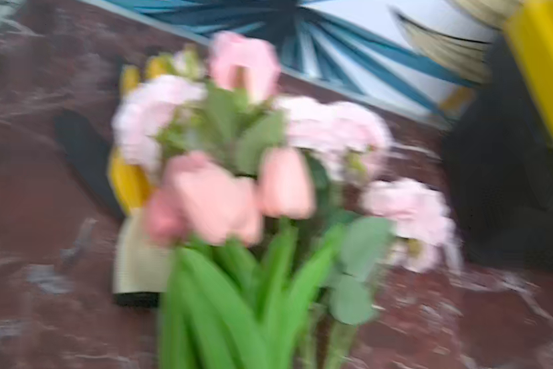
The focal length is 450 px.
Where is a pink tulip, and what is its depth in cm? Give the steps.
Location: (288, 198)
Edges: (259, 183), (311, 183)
Apparent size = 311 − 259 = 52 px
Real size ≈ 3.4 cm
Depth = focal length × real size / apparent size = 450 × 3.4 / 52 = 29.4 cm
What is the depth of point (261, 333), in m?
0.263
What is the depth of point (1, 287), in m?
0.309
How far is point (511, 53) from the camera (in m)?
0.370
